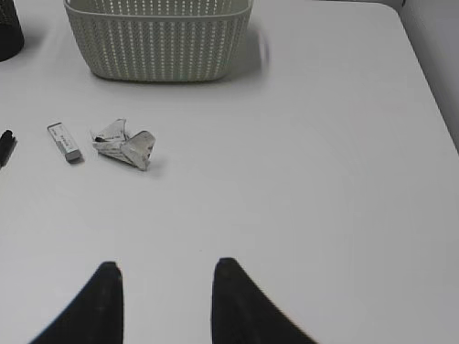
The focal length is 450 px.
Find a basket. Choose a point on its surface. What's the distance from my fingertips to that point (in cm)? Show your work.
Where the fingertips would meet: pixel (170, 297), depth ≈ 12.1 cm
Basket: pixel (131, 40), depth ≈ 48.1 cm
Forward = object depth - fingertip depth = 48.1 - 12.1 = 36.0 cm
Right of the fingertips ≈ -4.5 cm
Down from the fingertips ≈ -19.9 cm
Straight-line distance = √(forward² + right² + down²) = √(36.0² + (-4.5)² + (-19.9)²) = 41.4 cm
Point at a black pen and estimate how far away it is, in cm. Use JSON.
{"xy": [3, 150], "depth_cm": 45.7}
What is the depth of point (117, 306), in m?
0.105
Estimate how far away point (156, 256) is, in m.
0.390
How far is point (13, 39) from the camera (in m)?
0.565
